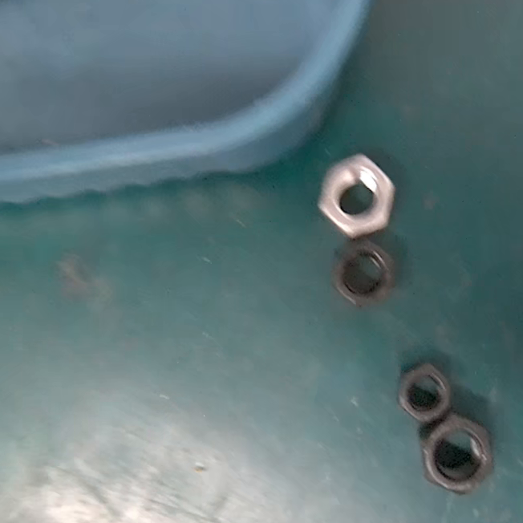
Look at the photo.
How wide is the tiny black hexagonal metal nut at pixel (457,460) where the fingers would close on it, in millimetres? Roughly 24 mm
